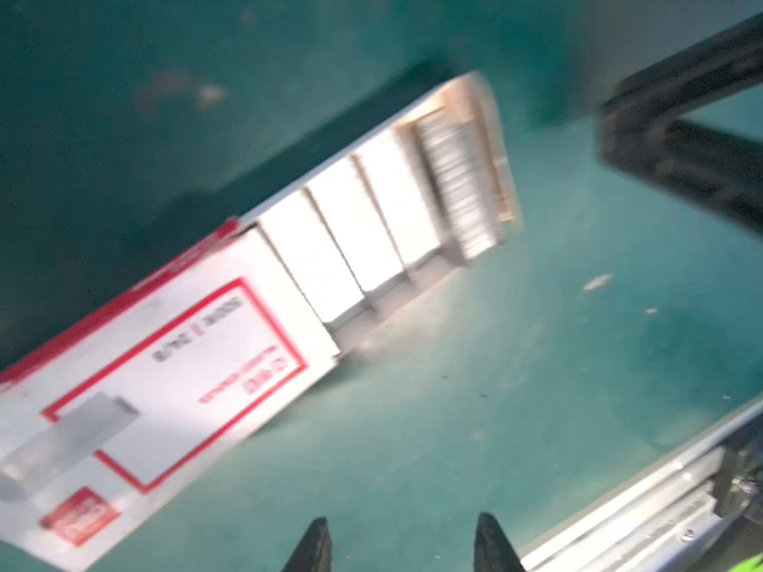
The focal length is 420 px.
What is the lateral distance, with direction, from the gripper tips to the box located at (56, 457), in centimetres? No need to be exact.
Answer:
7 left
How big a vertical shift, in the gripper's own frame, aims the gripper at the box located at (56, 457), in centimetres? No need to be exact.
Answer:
2 up
